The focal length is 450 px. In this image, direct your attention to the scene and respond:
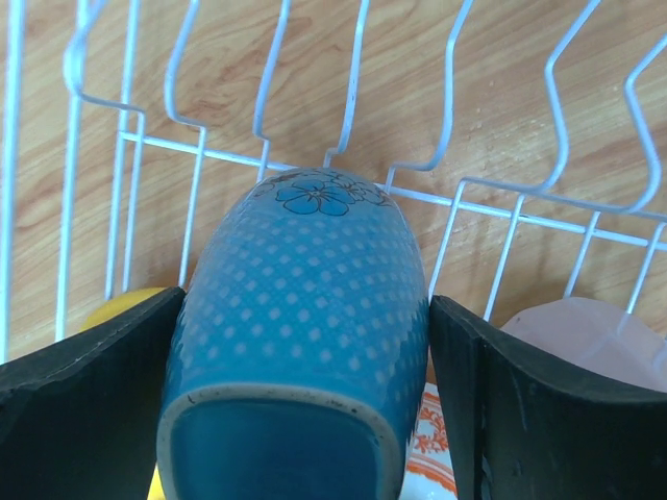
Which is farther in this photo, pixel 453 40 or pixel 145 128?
pixel 145 128

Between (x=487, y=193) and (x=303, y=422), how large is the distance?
17.2cm

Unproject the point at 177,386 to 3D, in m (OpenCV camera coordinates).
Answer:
(-0.026, 0.023, 0.074)

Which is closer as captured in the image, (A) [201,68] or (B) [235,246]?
(B) [235,246]

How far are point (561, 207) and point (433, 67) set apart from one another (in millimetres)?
94

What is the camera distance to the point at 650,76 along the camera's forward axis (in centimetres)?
20.7

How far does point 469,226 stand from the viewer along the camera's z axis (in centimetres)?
22.9

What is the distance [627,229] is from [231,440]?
0.715 ft

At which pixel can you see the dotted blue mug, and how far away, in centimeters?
(303, 260), 10.8 centimeters

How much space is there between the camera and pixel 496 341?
0.317 feet

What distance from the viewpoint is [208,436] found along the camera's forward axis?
0.290 ft

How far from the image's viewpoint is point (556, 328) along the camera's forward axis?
193 millimetres

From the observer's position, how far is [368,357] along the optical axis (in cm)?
9.6

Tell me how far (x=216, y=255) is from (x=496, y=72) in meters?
0.168

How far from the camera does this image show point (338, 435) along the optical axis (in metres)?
0.088

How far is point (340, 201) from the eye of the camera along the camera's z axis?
0.420 feet

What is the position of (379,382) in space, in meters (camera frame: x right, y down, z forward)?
(0.010, 0.028, 0.095)

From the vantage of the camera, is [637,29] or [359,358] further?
[637,29]
